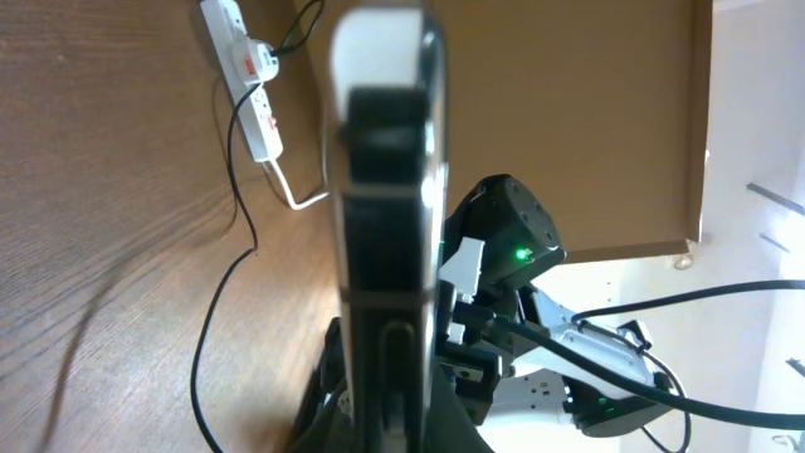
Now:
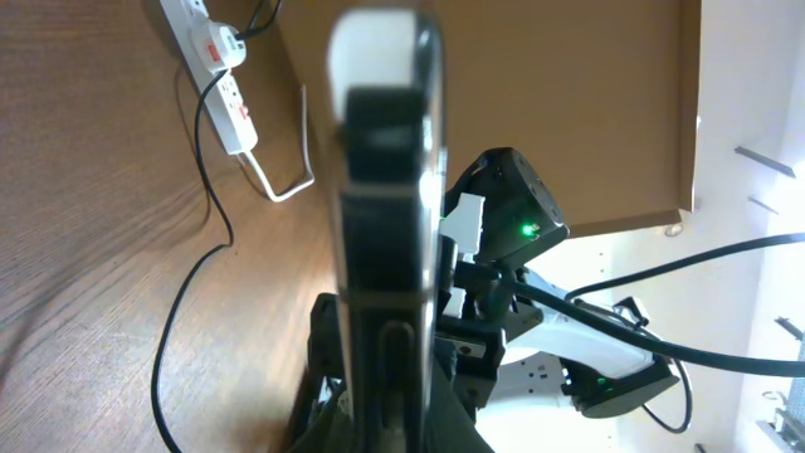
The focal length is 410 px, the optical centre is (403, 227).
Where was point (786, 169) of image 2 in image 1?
[799, 208]
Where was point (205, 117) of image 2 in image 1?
[237, 126]
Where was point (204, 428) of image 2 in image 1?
[218, 417]
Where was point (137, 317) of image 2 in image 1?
[167, 305]
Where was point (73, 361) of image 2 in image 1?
[111, 339]
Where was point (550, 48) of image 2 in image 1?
[564, 78]
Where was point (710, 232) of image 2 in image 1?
[719, 267]
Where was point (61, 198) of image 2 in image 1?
[111, 190]
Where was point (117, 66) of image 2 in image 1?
[165, 75]
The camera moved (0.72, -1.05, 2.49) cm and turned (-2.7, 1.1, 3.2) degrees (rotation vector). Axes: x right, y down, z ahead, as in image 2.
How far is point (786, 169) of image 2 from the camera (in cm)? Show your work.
In image 1: (799, 208)
Lens distortion: small
Without the rotation = (799, 208) rotated by (2.7, -1.1, -3.2) degrees = (784, 168)
Disparity in x = 784 - 786 = -2 px, too small to triangulate
Depth ≈ 244.1 cm
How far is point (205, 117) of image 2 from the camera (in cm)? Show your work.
In image 1: (237, 126)
Lens distortion: small
Without the rotation = (237, 126) rotated by (2.7, -1.1, -3.2) degrees = (220, 114)
Disparity in x = 220 - 205 = 15 px
Pixels from centre = 220 - 403 = -183 px
Depth = (focal length · move right - pixels from centre · move ahead) / disparity = (410 · 0.72 - (-183) · 2.49) / 15 = (295.2 - (-455.67)) / 15 = 750.87 / 15 = 50.1 cm
